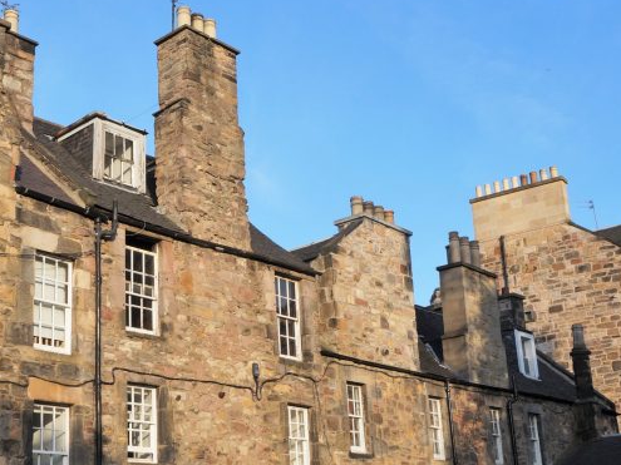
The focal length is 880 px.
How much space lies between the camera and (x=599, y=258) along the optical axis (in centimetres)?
3615

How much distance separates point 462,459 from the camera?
82.6ft

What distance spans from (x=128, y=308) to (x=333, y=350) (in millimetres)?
6212

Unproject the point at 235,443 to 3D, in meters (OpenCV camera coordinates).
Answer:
(-1.55, 4.37, 18.05)

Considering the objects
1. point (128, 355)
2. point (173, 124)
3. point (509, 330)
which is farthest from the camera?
point (509, 330)

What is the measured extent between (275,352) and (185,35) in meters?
7.61

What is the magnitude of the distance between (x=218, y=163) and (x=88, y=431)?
24.3 ft

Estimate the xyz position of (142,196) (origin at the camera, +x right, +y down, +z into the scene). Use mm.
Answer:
(-3788, -828, 19787)

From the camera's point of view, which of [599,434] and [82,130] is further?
[599,434]

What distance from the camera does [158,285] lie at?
58.1ft

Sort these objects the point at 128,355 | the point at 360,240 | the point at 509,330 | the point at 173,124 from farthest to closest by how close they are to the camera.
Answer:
the point at 509,330 > the point at 360,240 > the point at 173,124 > the point at 128,355

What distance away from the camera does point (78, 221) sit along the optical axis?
53.9ft

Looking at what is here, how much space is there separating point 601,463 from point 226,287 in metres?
15.1

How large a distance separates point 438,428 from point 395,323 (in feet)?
10.9

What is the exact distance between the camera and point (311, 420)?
20.5m

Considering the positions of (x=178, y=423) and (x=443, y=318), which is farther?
(x=443, y=318)

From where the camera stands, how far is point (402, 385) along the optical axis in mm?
23755

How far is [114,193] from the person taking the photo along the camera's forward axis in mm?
18753

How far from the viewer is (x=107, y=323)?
16238 mm

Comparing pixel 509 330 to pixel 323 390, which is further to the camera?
pixel 509 330

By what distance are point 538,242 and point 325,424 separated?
63.2 feet

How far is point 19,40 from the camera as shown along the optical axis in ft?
62.4

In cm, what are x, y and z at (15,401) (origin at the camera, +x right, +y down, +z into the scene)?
(-494, 283, 1424)
